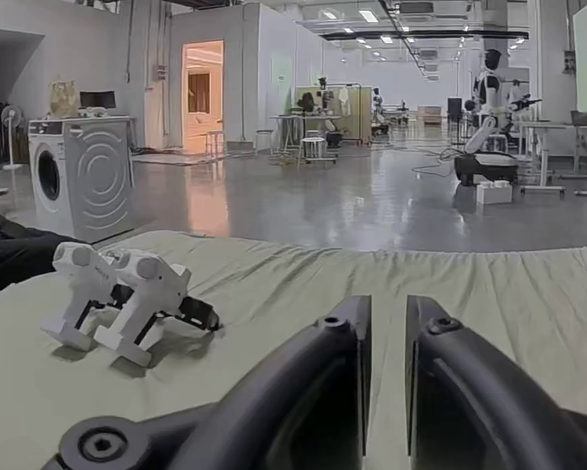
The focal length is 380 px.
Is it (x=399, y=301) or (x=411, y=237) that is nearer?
(x=399, y=301)

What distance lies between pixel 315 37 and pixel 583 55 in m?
5.228

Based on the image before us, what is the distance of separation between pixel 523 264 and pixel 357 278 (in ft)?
1.391

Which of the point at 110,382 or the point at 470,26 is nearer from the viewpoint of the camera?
the point at 110,382

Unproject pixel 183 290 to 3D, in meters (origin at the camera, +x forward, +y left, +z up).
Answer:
(0.689, 0.202, -0.106)

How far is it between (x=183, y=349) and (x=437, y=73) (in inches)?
263.22

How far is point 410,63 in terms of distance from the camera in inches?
241.27

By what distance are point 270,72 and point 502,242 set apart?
5.797 m

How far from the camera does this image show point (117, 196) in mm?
2579

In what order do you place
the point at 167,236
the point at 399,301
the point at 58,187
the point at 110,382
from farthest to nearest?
the point at 58,187
the point at 167,236
the point at 399,301
the point at 110,382

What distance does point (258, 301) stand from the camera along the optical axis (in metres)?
0.833

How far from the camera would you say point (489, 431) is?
0.060 metres

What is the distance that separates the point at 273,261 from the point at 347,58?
21.648ft

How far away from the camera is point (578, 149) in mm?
3690

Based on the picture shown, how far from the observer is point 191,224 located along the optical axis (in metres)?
3.236

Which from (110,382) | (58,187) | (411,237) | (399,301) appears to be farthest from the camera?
(411,237)

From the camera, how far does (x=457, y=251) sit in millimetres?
2255

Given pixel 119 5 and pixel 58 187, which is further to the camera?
pixel 119 5

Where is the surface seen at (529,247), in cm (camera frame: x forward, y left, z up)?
(211.0, -147.1, -14.7)

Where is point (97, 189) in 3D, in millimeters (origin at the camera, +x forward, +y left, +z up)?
(2402, 1338, 228)

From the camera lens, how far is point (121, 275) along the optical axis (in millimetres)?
647

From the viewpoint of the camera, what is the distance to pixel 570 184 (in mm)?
3437

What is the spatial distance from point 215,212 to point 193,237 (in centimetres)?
235.5
